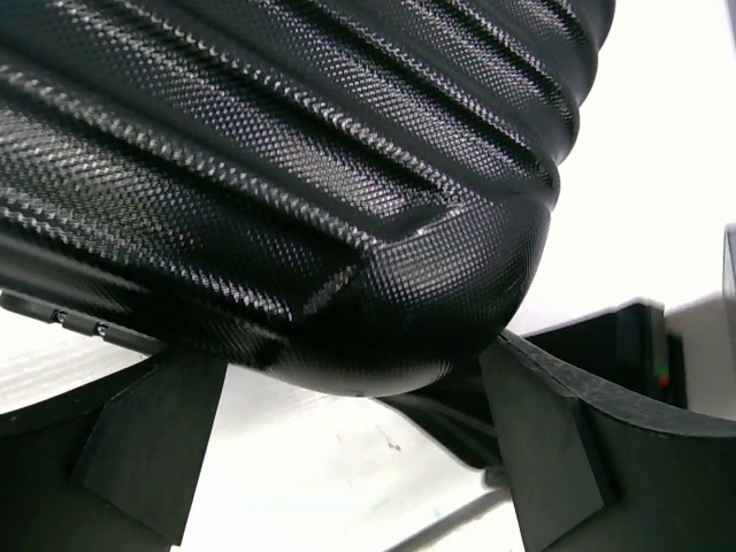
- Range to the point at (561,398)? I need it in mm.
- 86 millimetres.
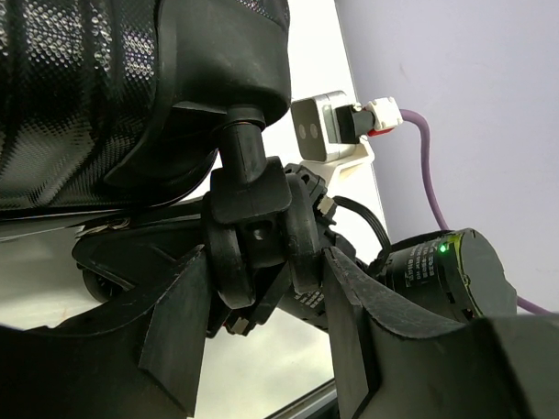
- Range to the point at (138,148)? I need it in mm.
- 128 millimetres.
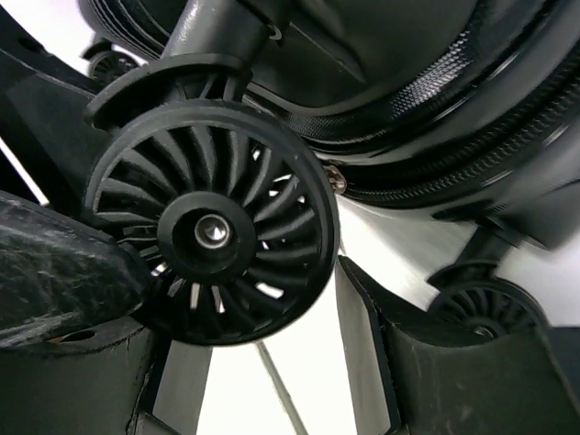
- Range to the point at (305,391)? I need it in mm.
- 272 millimetres.
